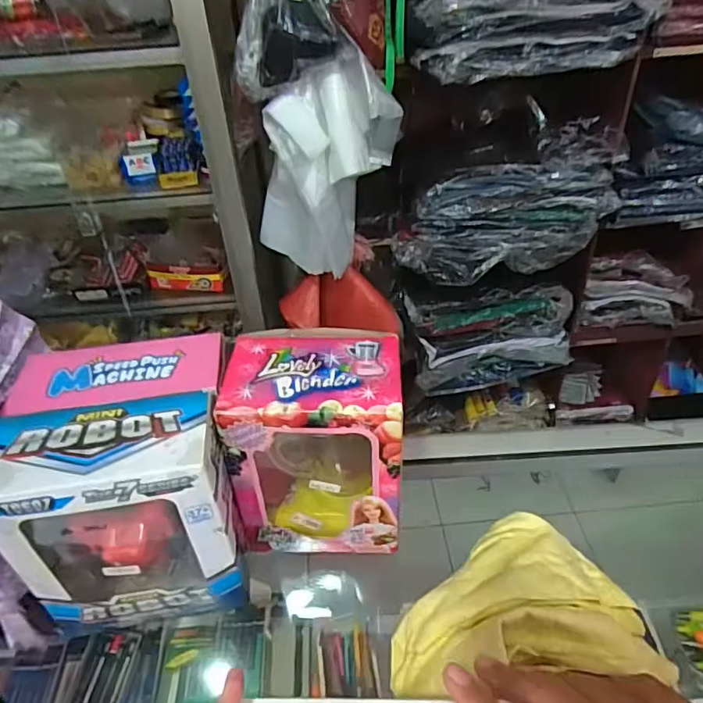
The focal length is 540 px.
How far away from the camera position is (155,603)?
34.4 centimetres

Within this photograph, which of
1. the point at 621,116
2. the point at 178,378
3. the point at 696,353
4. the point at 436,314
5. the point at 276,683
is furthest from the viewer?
the point at 696,353

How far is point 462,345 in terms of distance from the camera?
122.2cm

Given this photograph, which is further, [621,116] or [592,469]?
[592,469]

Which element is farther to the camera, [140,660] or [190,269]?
[190,269]

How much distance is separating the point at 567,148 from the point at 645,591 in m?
0.941

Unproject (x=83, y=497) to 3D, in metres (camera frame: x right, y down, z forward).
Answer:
(-0.136, 0.074, 0.274)

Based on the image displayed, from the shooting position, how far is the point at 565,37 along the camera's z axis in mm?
851

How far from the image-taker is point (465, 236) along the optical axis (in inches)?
40.70

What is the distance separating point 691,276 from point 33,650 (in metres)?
1.338

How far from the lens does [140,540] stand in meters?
0.316

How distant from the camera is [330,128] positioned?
0.863 m

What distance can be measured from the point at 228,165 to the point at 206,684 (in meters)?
0.716

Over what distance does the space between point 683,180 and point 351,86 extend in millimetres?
664

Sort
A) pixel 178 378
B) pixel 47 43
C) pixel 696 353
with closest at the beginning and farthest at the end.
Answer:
pixel 178 378 → pixel 47 43 → pixel 696 353

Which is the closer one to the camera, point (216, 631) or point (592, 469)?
point (216, 631)

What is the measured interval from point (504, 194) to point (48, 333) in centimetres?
100.0

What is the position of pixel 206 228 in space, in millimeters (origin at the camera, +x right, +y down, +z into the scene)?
(-312, -265, 1163)

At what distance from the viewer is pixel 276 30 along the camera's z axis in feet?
2.489

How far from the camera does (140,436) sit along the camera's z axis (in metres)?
0.294

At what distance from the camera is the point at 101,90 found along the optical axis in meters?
1.171

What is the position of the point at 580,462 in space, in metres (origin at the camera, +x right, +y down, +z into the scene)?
(0.664, 0.320, 1.566)

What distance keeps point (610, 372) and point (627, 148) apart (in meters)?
0.731
